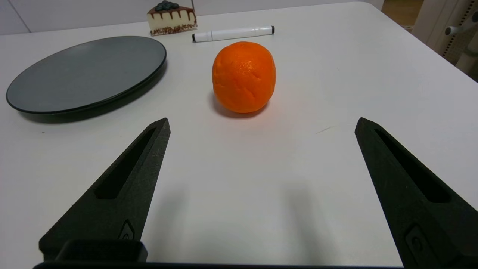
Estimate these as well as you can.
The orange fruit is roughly 0.07 m across.
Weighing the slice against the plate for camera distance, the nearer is the plate.
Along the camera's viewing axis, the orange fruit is 0.25 m out.
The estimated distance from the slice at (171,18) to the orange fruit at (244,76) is 0.32 m.
